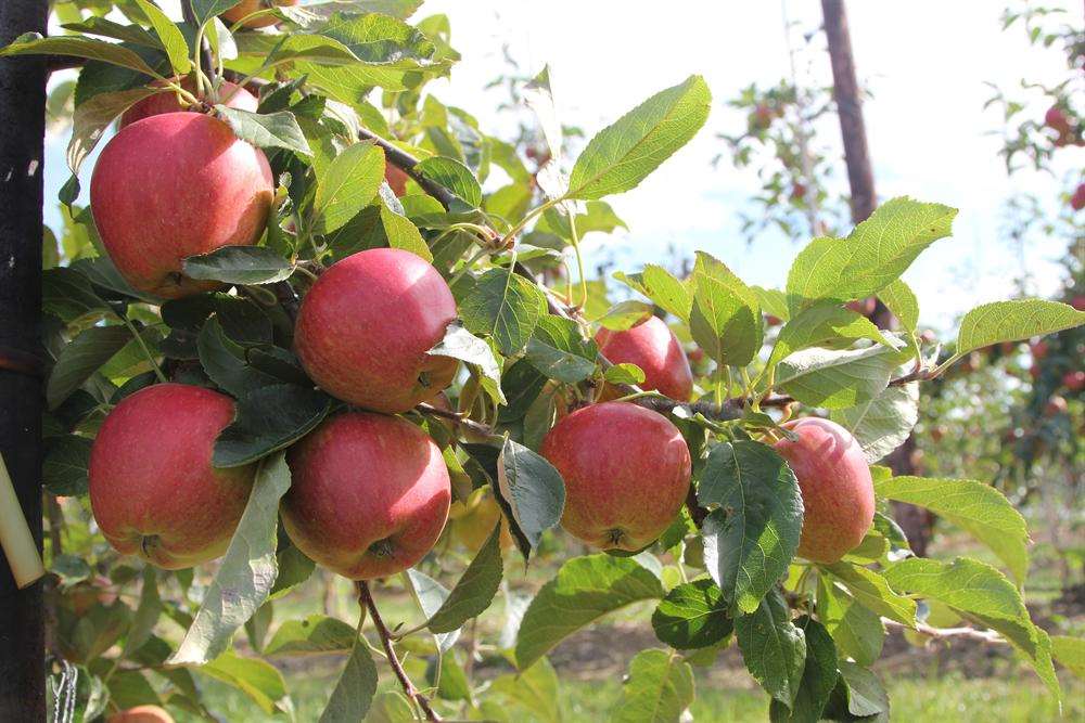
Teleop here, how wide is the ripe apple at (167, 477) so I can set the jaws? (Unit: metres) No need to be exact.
0.07

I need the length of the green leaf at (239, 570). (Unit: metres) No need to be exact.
0.08

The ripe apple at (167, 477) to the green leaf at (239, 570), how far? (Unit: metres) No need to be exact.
0.05

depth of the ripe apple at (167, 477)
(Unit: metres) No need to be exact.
0.54

